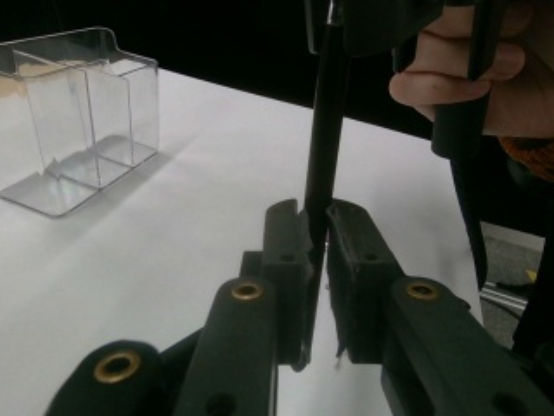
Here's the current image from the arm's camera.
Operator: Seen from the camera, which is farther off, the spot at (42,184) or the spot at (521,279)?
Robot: spot at (521,279)
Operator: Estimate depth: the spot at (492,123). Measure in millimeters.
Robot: 201
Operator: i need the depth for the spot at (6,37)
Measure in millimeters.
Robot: 1105
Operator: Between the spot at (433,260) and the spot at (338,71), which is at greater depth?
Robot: spot at (433,260)
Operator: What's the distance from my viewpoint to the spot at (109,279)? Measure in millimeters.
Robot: 230
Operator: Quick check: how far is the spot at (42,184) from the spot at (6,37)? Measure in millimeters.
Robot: 1174
